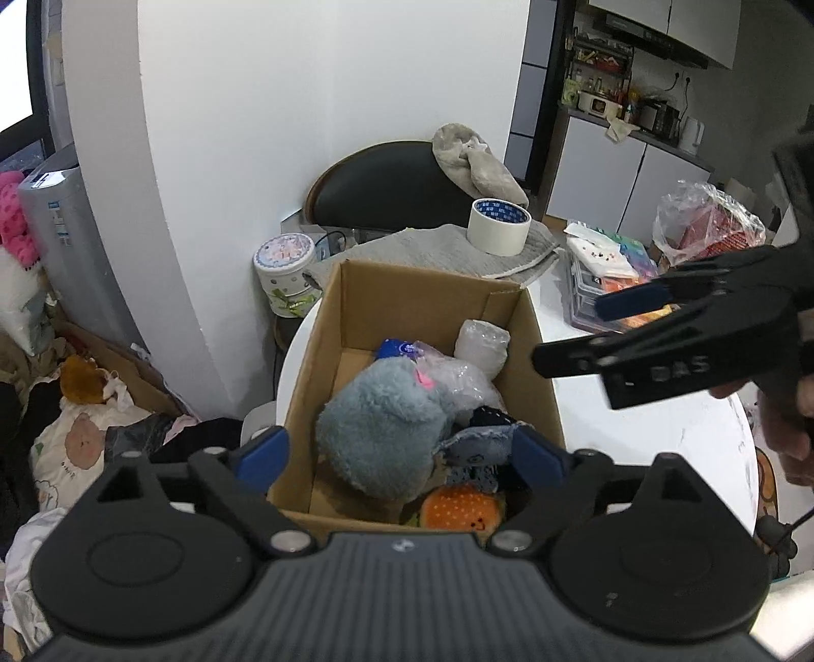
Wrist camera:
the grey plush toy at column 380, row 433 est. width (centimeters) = 6.9
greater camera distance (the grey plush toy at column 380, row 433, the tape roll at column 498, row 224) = tape roll
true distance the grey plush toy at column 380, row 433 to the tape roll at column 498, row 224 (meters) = 0.355
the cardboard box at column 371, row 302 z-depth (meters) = 0.314
